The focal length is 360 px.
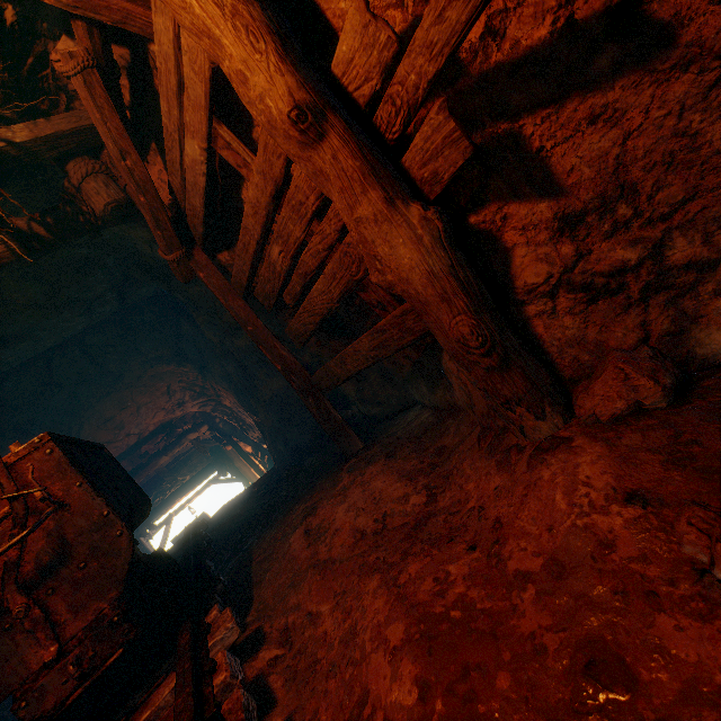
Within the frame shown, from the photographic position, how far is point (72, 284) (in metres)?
5.68

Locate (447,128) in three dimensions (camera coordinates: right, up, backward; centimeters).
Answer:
(34, 91, -141)

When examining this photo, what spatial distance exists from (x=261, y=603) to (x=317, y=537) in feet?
1.91

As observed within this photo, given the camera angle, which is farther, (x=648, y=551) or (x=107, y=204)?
(x=107, y=204)

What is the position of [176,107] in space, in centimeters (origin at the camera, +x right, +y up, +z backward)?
(-133, 182, -260)

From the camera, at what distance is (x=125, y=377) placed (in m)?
8.60

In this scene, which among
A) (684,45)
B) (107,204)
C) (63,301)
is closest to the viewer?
(684,45)

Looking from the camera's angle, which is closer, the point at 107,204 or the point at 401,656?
the point at 401,656

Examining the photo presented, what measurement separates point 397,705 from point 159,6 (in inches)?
140

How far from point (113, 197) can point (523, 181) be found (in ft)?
12.7

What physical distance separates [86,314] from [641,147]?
803 centimetres

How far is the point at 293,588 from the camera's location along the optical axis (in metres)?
2.46

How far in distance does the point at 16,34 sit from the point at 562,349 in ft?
14.8

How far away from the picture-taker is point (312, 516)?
119 inches

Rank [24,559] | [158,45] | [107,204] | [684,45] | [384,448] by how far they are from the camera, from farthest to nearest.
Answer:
[107,204] > [384,448] > [158,45] > [24,559] > [684,45]

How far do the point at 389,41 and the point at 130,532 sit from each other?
2.65m

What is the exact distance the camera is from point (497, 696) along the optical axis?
1.00 metres

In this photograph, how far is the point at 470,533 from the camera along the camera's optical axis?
1697mm

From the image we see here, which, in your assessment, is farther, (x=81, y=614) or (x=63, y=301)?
(x=63, y=301)

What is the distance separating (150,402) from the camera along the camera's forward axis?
984 cm

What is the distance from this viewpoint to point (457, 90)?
4.97 feet

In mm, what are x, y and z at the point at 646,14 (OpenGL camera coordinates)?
(969, 1175, -1223)

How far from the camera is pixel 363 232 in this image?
1.65 meters
